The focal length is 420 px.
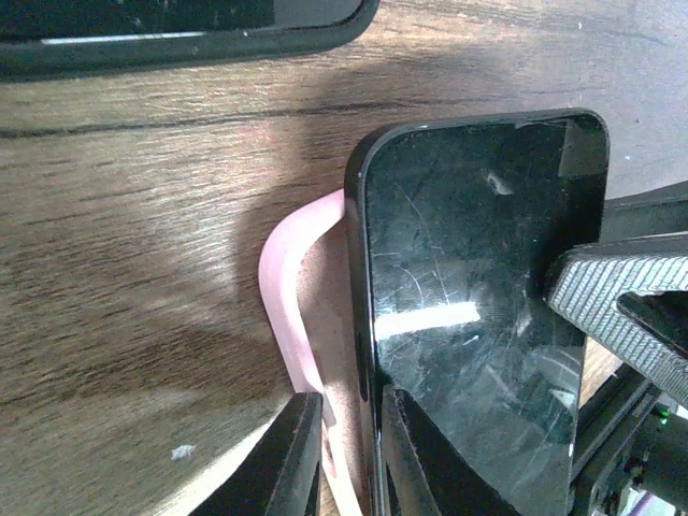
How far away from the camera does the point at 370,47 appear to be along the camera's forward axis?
0.093 m

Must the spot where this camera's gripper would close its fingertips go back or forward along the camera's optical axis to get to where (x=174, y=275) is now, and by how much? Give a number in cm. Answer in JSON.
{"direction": "back", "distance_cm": 1.8}

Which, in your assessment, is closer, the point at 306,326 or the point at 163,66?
the point at 163,66

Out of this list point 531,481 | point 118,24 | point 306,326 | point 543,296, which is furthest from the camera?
point 531,481

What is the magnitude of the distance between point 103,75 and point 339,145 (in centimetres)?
4.7

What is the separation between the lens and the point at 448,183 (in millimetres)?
94

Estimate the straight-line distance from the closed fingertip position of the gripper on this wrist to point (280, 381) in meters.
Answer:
0.018

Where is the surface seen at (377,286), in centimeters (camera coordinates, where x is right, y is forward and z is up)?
(0.6, 9.2, -0.5)

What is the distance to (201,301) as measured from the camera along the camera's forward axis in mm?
82

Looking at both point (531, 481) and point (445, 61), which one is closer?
point (445, 61)

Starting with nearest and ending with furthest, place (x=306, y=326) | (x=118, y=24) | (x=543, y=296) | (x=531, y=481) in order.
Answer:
(x=118, y=24)
(x=306, y=326)
(x=543, y=296)
(x=531, y=481)

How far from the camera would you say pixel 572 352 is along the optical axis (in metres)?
0.135

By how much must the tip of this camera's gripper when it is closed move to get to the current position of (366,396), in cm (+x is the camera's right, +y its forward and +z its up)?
(0.3, 0.2, 0.4)

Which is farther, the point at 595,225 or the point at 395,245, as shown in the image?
the point at 595,225

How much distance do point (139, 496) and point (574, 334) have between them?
0.415 feet

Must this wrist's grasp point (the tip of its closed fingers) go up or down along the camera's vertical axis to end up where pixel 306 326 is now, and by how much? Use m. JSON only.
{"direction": "up", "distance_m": 0.020}

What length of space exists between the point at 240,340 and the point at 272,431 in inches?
0.95

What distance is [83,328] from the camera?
7.0 centimetres

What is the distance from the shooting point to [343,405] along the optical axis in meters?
0.109

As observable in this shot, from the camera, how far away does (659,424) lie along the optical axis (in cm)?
30.9

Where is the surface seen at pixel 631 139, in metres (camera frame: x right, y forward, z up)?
(0.138, 0.202, 0.060)

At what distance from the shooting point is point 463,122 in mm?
91

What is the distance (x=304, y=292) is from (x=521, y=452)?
0.098 meters

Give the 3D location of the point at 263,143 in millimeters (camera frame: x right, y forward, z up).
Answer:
(-17, 83, 23)

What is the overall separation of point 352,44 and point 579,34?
4.24 inches

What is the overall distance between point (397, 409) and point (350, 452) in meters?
0.045

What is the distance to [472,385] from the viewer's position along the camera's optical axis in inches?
4.58
